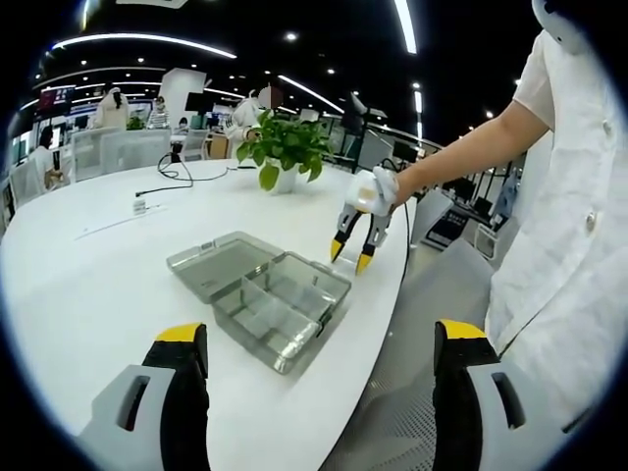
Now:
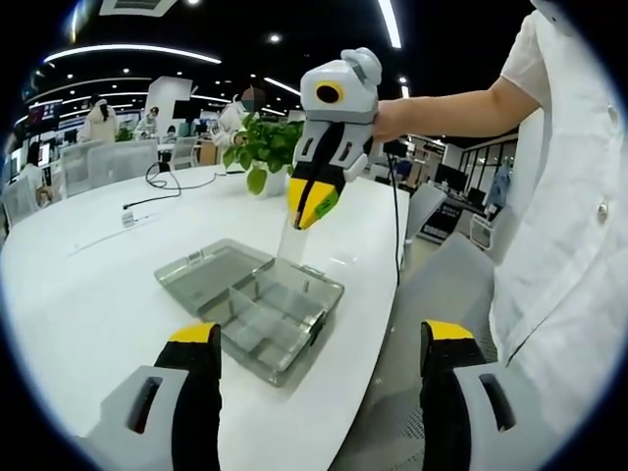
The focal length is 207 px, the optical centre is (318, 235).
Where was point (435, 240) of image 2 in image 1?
[438, 247]
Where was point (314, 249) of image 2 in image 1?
[323, 246]
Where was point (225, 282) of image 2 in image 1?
[236, 272]
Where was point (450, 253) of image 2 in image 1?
[453, 258]
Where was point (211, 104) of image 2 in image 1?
[224, 98]
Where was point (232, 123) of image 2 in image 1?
[245, 118]
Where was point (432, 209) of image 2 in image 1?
[438, 216]
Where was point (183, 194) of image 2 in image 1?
[195, 186]
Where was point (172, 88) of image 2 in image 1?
[185, 80]
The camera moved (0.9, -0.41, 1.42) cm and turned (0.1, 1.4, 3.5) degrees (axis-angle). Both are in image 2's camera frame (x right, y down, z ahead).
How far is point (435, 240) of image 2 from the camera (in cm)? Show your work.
In image 1: (438, 247)
Lens distortion: too large to triangulate
Depth by eye ≈ 276.2 cm
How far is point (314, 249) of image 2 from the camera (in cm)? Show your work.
In image 1: (323, 246)
Lens distortion: small
Without the rotation = (323, 246) rotated by (-0.1, -1.4, -3.5) degrees = (319, 246)
Disparity in x = 319 - 314 = 5 px, too small to triangulate
Depth by eye ≈ 46.1 cm
